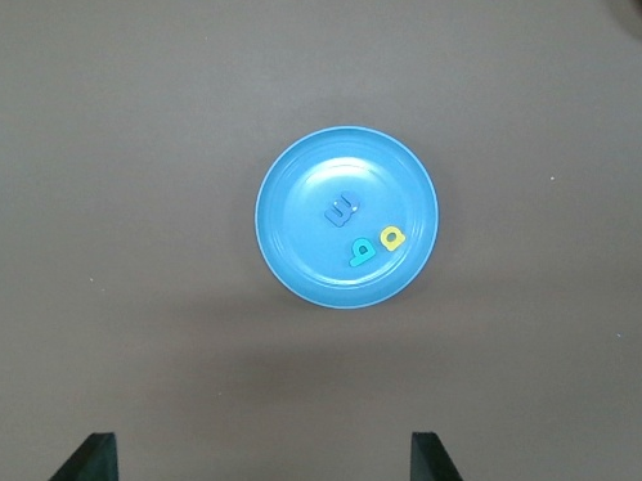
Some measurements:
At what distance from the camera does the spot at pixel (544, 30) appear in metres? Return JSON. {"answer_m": 0.549}
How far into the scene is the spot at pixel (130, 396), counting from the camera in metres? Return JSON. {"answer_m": 0.586}
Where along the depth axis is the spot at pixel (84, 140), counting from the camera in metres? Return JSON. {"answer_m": 0.550}
